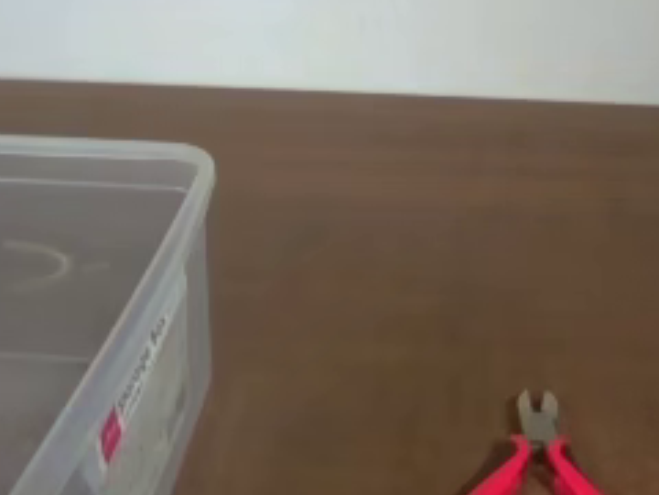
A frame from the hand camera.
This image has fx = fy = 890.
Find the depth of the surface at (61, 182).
13.6 inches
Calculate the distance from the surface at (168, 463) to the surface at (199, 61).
15.1 inches
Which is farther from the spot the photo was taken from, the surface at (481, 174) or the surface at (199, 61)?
the surface at (199, 61)
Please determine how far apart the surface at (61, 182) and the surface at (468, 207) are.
8.9 inches
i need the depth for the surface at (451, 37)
23.9 inches
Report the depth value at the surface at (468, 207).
19.2 inches
